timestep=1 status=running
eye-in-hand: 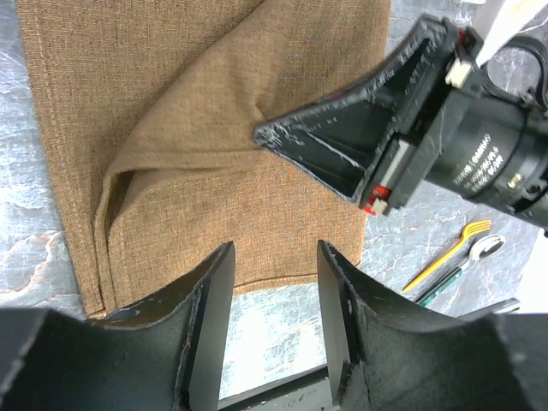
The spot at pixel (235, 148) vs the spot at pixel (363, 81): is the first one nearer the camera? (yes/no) no
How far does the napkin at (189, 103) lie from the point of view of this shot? approximately 209 mm
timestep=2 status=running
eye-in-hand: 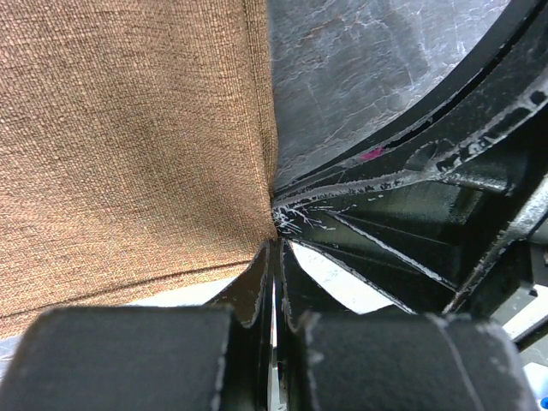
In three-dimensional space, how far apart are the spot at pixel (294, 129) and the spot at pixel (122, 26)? approximately 68 mm
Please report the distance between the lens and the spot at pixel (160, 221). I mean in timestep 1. approximately 232 mm
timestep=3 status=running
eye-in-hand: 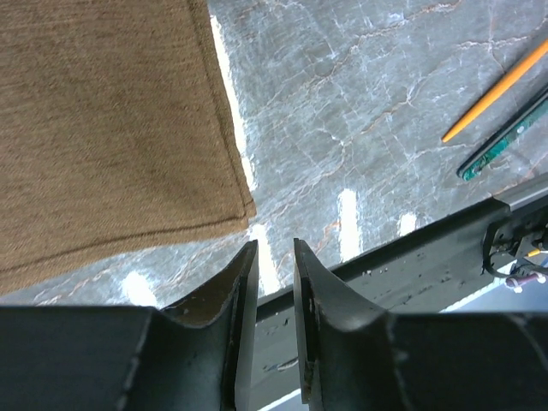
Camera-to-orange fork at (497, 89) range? approximately 238 mm
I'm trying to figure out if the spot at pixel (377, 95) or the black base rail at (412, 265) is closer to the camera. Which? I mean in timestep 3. the spot at pixel (377, 95)
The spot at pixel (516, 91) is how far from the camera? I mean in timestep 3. approximately 255 mm
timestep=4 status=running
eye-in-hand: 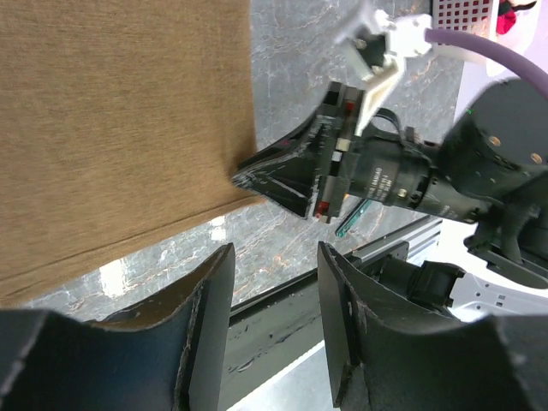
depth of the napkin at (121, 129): approximately 244 mm
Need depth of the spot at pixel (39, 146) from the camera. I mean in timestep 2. approximately 102 mm
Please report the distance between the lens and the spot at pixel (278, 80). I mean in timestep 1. approximately 240 mm
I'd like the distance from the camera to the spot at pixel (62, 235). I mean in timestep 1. approximately 201 mm
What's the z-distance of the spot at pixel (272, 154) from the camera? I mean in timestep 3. approximately 194 mm
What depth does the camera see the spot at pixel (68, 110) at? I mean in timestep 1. approximately 183 mm
